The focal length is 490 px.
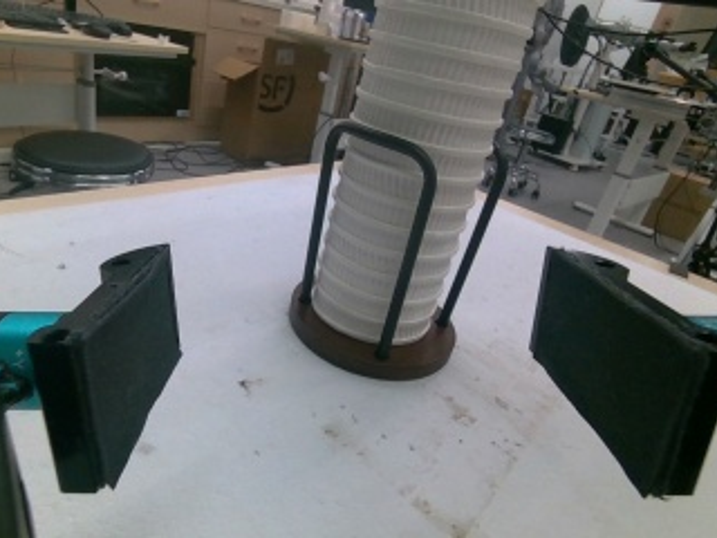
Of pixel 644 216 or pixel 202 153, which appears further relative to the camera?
pixel 644 216

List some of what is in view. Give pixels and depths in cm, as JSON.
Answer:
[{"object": "round brown holder", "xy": [366, 350], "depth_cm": 27.8}]

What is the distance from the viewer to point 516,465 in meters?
0.244

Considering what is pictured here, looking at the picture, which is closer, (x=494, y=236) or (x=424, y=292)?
(x=424, y=292)

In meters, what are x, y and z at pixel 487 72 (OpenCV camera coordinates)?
(0.057, -0.089, 0.225)

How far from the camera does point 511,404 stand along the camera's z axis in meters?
0.286

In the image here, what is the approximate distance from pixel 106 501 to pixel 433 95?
216mm

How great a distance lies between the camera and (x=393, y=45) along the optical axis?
22.8 cm

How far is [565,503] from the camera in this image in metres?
0.231

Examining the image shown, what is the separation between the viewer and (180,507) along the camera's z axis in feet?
0.586

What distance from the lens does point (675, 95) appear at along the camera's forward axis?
1507mm

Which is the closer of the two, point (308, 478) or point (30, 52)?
point (308, 478)

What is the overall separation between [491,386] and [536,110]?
4.767 meters

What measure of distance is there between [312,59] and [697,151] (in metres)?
2.581

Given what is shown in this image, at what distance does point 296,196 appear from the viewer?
0.516 metres

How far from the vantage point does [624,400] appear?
0.260ft

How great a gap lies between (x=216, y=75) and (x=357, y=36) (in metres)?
0.954

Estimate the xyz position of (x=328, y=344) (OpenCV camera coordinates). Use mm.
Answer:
(-18, 43, 278)
